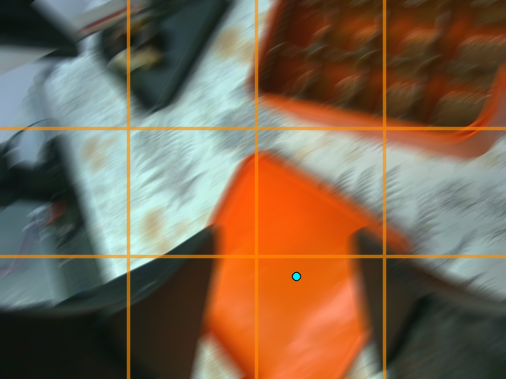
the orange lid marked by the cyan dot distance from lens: 0.297 meters
